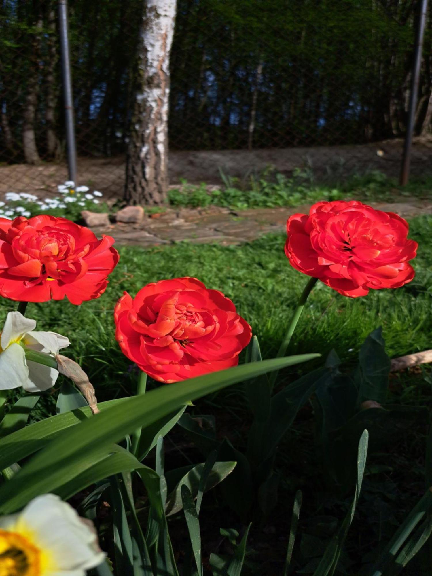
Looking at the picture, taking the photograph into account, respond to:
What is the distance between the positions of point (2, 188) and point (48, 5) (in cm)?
202

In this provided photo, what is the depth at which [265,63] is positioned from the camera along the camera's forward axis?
6688 millimetres

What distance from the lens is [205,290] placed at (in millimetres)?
836

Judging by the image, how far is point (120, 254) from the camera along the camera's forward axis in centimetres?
322

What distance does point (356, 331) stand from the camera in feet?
6.77

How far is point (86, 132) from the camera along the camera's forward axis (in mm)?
6090

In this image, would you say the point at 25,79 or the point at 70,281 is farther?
the point at 25,79

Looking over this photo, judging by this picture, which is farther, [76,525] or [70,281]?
[70,281]

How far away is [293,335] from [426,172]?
17.6 feet

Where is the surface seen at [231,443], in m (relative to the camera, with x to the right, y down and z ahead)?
(0.05, 0.45, 1.50)

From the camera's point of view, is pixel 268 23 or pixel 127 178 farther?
pixel 268 23

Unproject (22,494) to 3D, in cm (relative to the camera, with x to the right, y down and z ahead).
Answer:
(-20, 21, 53)

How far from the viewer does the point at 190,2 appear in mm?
6164

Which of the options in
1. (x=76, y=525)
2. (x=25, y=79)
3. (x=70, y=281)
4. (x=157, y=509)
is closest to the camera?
(x=76, y=525)

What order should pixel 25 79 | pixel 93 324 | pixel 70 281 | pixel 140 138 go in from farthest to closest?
pixel 25 79 > pixel 140 138 > pixel 93 324 > pixel 70 281

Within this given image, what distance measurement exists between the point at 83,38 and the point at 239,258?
4308 mm

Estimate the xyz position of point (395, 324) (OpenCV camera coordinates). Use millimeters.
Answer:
(752, 154, 2186)

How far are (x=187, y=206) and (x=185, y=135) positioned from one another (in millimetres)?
1893

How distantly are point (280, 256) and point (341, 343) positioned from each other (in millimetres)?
1463

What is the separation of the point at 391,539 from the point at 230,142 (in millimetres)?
6513

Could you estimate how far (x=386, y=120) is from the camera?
7.81m

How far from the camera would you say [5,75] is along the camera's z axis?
5684 mm

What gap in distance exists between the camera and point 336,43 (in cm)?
689
